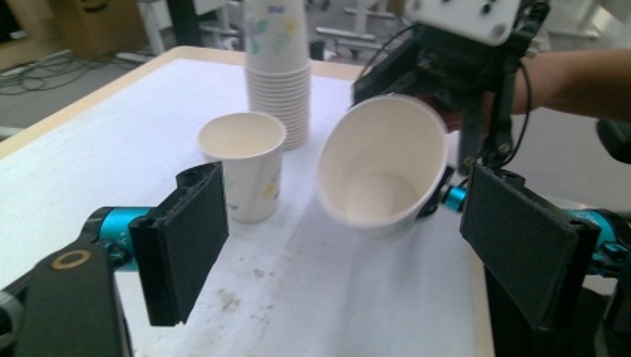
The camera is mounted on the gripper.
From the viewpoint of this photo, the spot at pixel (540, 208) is 7.3 centimeters away.
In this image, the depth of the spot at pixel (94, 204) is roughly 31.4 centimeters.
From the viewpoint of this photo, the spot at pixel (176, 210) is 7.3 centimeters away.
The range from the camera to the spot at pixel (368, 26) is 297.0 centimeters.
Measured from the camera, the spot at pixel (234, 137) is 29.5 centimeters away.
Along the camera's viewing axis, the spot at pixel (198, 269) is 8.3 centimeters out.
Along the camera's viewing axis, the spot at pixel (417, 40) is 20.3 centimeters out.
